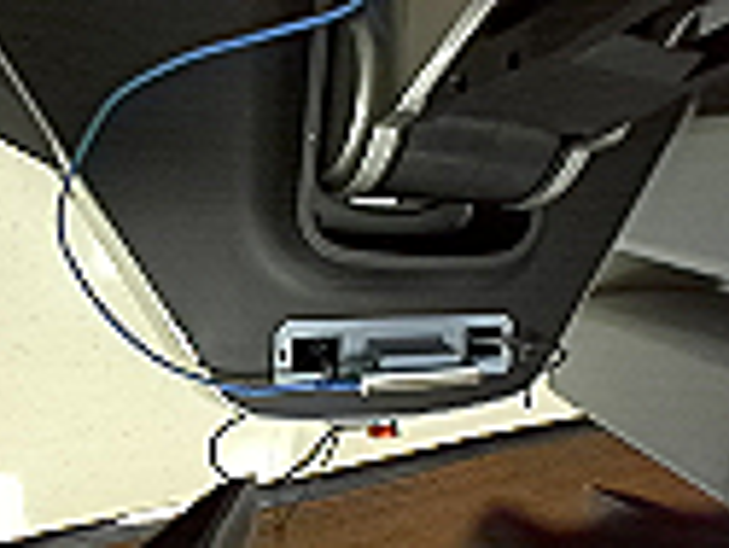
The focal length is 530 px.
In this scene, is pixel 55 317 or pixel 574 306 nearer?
pixel 574 306

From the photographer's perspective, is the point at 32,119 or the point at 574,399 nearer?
the point at 32,119

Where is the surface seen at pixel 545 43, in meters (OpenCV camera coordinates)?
(0.072, -0.093, 0.219)

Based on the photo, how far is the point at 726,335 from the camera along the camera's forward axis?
2.533ft

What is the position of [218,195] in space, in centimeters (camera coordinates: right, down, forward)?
(-10.0, -5.4, 35.5)

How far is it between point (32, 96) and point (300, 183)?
17.1cm

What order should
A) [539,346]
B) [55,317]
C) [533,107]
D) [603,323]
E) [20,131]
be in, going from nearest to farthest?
[533,107] → [20,131] → [539,346] → [55,317] → [603,323]

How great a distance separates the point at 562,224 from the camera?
1.666ft

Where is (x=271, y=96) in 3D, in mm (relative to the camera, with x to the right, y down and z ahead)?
(-63, -121, 355)

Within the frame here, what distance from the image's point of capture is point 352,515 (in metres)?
0.91

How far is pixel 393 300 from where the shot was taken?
0.42 metres

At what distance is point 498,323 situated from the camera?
48.0cm

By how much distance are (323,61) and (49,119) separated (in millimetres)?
174

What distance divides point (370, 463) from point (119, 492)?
1.300ft

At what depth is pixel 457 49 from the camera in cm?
29.8

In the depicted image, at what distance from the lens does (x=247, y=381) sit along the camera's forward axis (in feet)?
1.25

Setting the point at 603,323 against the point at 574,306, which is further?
the point at 603,323

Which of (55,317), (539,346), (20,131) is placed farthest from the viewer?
(55,317)

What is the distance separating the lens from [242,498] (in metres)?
0.12

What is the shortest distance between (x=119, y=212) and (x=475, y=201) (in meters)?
0.25

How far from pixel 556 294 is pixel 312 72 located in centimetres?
31.3

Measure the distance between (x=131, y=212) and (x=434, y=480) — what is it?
80.5 centimetres

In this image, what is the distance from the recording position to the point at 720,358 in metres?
0.74
